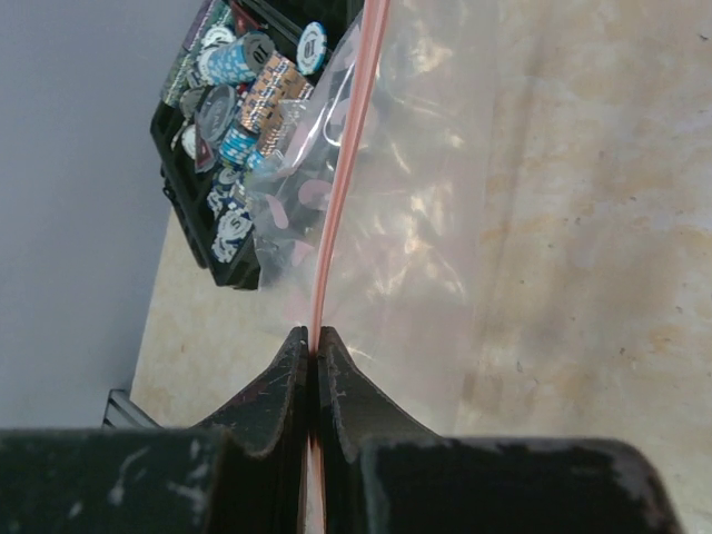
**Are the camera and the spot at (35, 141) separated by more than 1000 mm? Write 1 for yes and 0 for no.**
0

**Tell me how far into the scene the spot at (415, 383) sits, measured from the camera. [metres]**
About 0.326 m from the camera.

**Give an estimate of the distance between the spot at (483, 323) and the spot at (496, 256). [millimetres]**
It comes to 42 mm.

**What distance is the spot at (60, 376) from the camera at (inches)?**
Roughly 24.6 in.

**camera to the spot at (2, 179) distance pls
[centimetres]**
55.5 cm from the camera.

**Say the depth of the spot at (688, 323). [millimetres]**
Roughly 231 mm from the viewpoint.

